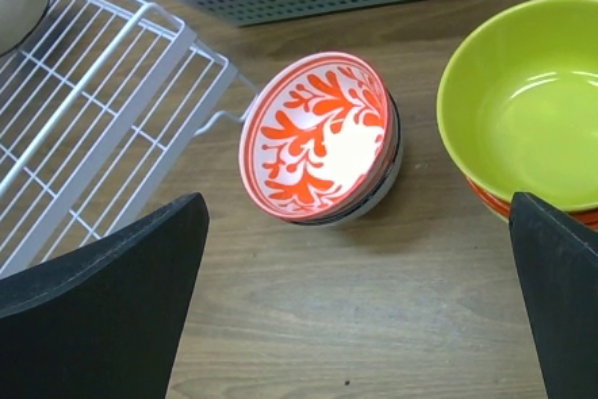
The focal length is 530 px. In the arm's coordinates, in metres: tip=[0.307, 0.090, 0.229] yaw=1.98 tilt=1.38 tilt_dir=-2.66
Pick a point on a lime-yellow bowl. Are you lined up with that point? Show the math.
Lime-yellow bowl: at (567, 94)
Going straight down, the gripper lands at: (493, 321)
Offset right in the picture: about 0.066 m
Offset up in the picture: about 0.100 m
Picture right, in the arm's axes = (cos(yaw), sin(yaw)) = (cos(1.98), sin(1.98)) = (-0.398, 0.917)
Picture up, in the arm's axes = (-sin(yaw), cos(yaw)) = (-0.917, -0.398)
Move = offset right * picture right + offset up * picture up = 0.066 * (-0.398, 0.917) + 0.100 * (-0.917, -0.398) = (-0.118, 0.021) m
Goal = tip + move = (0.307, 0.090) + (-0.118, 0.021) = (0.189, 0.111) m
Distance to move = sqrt((-0.118)^2 + 0.021^2) = 0.120 m
Lined up (within 0.02 m)? 0.120 >= 0.02, so no
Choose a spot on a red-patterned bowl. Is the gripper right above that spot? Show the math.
Red-patterned bowl: at (317, 127)
Going straight down, the gripper lands at: (493, 321)
Offset right in the picture: about -0.105 m
Offset up in the picture: about 0.137 m
Picture right, in the arm's axes = (cos(yaw), sin(yaw)) = (cos(1.98), sin(1.98)) = (-0.398, 0.917)
Picture up, in the arm's axes = (-sin(yaw), cos(yaw)) = (-0.917, -0.398)
Move = offset right * picture right + offset up * picture up = -0.105 * (-0.398, 0.917) + 0.137 * (-0.917, -0.398) = (-0.084, -0.151) m
Goal = tip + move = (0.307, 0.090) + (-0.084, -0.151) = (0.223, -0.061) m
Distance to move = sqrt((-0.084)^2 + (-0.151)^2) = 0.173 m
Lined up (within 0.02 m)? 0.173 >= 0.02, so no
